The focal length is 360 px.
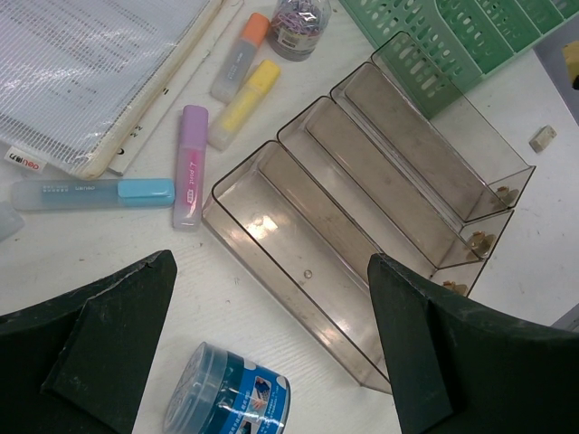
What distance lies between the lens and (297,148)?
1.246 ft

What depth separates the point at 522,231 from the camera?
0.474m

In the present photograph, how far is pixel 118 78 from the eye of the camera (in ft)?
1.021

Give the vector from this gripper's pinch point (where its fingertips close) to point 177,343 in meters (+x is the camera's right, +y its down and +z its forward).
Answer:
(-0.080, 0.083, 0.137)

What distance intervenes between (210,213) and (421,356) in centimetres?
25.6

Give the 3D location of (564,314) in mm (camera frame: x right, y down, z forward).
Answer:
(367, 122, 458)

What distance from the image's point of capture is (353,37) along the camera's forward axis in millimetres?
462

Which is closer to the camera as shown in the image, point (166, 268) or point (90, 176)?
point (166, 268)

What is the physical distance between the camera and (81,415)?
0.084 metres

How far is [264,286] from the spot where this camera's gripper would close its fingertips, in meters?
0.182

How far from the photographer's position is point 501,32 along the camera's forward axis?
1.622 ft

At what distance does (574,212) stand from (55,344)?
2.186 feet

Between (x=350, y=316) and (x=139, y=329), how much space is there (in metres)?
0.265

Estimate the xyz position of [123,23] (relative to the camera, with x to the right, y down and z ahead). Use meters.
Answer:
(-0.150, -0.187, 0.332)

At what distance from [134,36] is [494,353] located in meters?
0.378

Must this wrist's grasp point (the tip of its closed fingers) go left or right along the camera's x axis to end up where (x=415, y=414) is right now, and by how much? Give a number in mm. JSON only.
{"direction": "right", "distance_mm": 42}

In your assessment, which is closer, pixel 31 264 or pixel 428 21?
pixel 31 264

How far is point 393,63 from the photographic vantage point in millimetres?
455

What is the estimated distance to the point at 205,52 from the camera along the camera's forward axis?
368 millimetres

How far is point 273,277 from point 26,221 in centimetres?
20.5

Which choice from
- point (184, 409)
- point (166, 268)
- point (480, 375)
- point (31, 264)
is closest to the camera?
point (480, 375)

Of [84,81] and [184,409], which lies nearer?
[184,409]

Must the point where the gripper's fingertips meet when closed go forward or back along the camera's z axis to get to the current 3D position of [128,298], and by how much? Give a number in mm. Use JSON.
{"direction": "back", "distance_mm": 41}

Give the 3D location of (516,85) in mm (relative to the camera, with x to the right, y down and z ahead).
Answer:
(376, -218, 566)

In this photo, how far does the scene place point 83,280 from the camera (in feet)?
0.903

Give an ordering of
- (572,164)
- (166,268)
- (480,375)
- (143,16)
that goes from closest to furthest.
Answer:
(480,375) < (166,268) < (143,16) < (572,164)

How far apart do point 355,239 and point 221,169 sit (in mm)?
143
